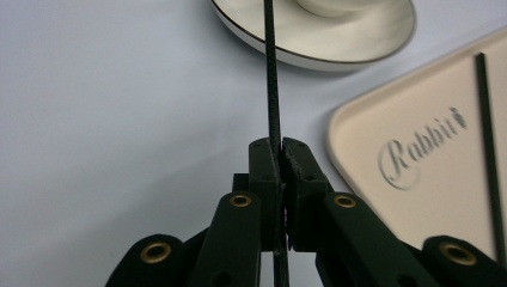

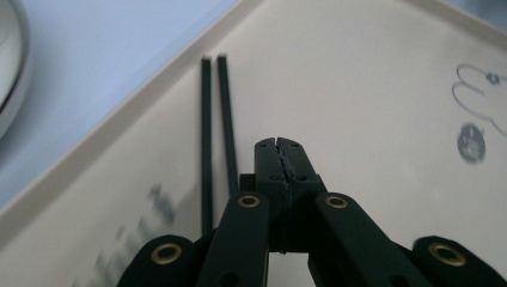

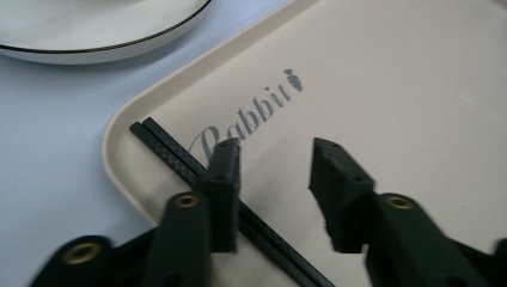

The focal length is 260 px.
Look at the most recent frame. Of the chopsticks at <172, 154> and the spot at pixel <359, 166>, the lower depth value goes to the spot at pixel <359, 166>.
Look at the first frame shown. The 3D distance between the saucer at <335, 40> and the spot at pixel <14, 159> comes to 9 inches.
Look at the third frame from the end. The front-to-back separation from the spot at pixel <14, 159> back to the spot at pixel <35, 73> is 1 inch.
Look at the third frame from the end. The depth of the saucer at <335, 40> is 9 inches.
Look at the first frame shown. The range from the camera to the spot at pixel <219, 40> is 8 inches.
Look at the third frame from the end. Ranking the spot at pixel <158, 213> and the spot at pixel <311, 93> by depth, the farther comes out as the spot at pixel <311, 93>.
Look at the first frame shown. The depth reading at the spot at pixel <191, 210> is 6 inches.
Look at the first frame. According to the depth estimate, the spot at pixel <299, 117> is 7 inches from the camera.
